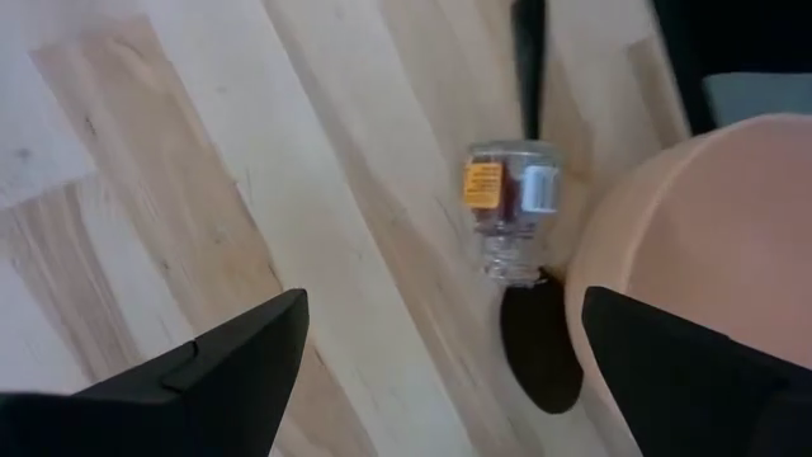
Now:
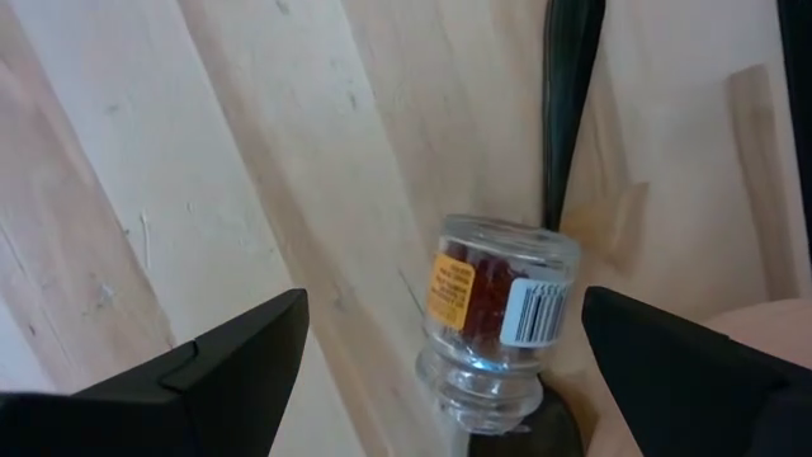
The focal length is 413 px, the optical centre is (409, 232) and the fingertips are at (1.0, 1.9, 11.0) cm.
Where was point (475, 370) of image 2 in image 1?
[507, 233]
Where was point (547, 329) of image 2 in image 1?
[551, 199]
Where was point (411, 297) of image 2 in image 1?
[445, 212]
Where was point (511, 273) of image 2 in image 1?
[524, 164]
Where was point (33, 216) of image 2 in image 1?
[165, 174]
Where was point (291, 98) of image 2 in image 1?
[349, 75]
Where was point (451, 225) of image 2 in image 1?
[473, 146]
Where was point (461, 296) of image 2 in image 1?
[493, 184]
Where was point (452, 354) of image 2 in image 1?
[490, 227]
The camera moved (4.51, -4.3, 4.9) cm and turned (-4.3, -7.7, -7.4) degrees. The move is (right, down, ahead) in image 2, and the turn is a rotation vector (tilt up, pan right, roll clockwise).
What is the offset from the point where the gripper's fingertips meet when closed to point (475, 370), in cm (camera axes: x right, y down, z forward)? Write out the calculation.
In image 1: (507, 233)
Lens distortion: small
With the camera's turn undone = (507, 233) rotated by (4.3, 7.7, 7.4) degrees = (569, 218)
Disparity in y = 218 - 370 = -152 px
Pixels from centre = 218 - 232 = -14 px
Depth = (focal length · move down - pixels from centre · move ahead) / disparity = (413 · (-4.3) - (-14) · 4.9) / (-152) = (-1775.9 - (-68.6)) / (-152) = -1707.3 / (-152) = 11.2 cm
Right of the camera = (x - centre x) · depth / focal length = (475 - 409) · 11.2 / 413 = 1.8 cm
Down from the camera = (y - centre y) · depth / focal length = (370 - 232) · 11.2 / 413 = 3.7 cm
From the fingertips = (right, down, depth) - fingertips = (1.8, 3.7, 11.2) - (1.0, 1.9, 11.0) = (0.8, 1.8, 0.2) cm
Between the fingers? no
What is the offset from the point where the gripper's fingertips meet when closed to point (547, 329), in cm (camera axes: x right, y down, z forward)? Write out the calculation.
In image 1: (551, 199)
Lens distortion: small
With the camera's turn undone = (551, 199) rotated by (4.3, 7.7, 7.4) degrees = (623, 188)
Disparity in y = 188 - 329 = -141 px
Pixels from centre = 188 - 232 = -44 px
Depth = (focal length · move down - pixels from centre · move ahead) / disparity = (413 · (-4.3) - (-44) · 4.9) / (-141) = (-1775.9 - (-215.6)) / (-141) = -1560.3 / (-141) = 11.1 cm
Right of the camera = (x - centre x) · depth / focal length = (547 - 409) · 11.1 / 413 = 3.7 cm
Down from the camera = (y - centre y) · depth / focal length = (329 - 232) · 11.1 / 413 = 2.6 cm
From the fingertips = (right, down, depth) - fingertips = (3.7, 2.6, 11.1) - (1.0, 1.9, 11.0) = (2.7, 0.7, 0.1) cm
Between the fingers? maybe
